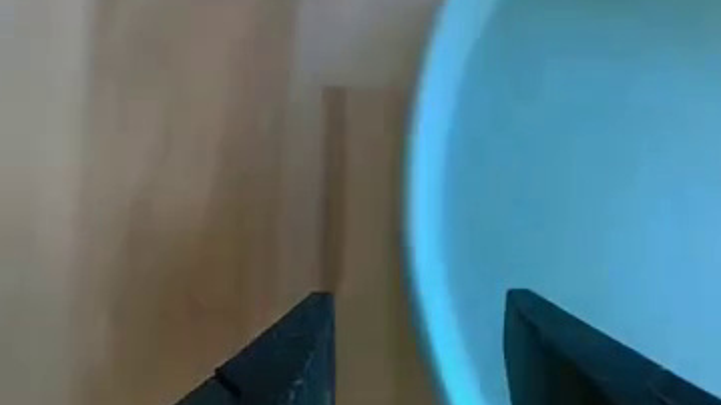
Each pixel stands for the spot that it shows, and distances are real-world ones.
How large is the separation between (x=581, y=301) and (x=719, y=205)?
4.1 cm

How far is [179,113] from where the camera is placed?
0.123 m

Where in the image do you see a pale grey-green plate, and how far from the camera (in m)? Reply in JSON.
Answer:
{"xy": [673, 147], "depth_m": 0.143}

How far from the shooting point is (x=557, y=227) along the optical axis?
13.5 centimetres

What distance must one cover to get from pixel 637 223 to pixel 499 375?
0.148 ft

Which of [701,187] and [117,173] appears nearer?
[117,173]

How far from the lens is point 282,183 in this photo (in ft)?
0.414

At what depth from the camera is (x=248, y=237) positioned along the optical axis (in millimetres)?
124

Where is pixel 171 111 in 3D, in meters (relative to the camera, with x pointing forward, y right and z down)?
(0.123, -0.035, -0.017)

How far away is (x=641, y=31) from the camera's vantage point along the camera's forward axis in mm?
144

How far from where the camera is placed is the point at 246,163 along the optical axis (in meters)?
0.125

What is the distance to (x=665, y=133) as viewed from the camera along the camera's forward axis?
0.468 feet

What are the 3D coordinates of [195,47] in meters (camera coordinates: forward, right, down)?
(0.125, -0.031, -0.030)

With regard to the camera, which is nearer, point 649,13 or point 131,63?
point 131,63

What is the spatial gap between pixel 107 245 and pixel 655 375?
0.303ft

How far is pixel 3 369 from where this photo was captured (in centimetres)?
11.3
